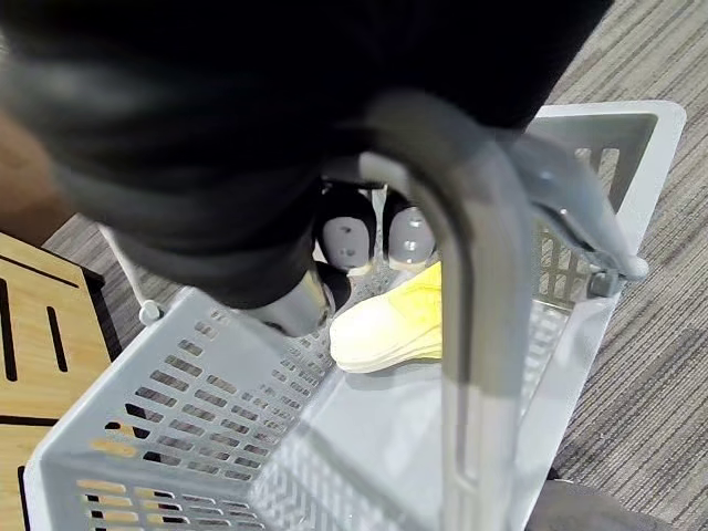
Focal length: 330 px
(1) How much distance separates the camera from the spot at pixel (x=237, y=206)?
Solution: 61 mm
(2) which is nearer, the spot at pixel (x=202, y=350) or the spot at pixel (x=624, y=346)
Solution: the spot at pixel (x=202, y=350)
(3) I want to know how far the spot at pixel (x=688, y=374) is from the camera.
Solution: 494 mm
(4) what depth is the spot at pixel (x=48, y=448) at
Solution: 223 mm
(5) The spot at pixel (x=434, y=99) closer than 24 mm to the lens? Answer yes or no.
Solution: no
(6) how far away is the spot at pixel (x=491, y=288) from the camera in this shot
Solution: 61 mm
